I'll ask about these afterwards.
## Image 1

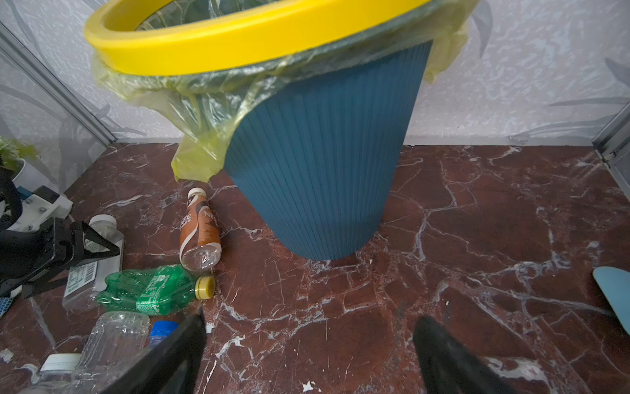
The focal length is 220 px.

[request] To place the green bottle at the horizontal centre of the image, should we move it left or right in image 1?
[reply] Right.
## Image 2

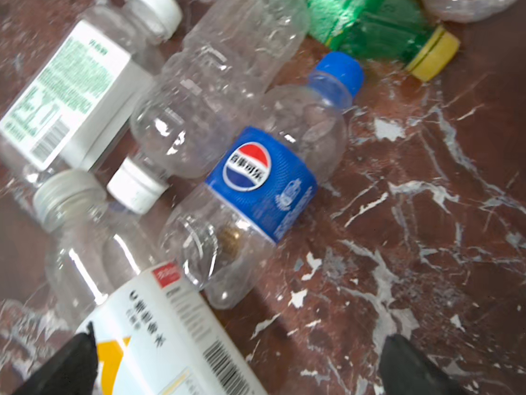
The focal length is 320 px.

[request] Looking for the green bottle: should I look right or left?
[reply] Right.
